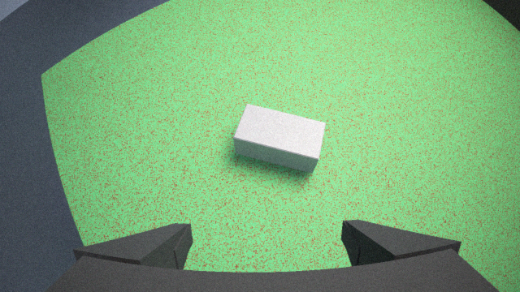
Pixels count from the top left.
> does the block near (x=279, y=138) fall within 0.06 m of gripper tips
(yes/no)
No
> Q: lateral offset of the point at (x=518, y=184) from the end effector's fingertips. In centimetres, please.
Right 37.3 cm
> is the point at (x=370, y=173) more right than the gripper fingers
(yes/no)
Yes
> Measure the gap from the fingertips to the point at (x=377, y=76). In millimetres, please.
Roughly 295 mm
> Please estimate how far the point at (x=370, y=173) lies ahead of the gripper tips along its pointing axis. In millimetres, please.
Roughly 139 mm
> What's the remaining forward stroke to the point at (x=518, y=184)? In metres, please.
Roughly 0.126 m
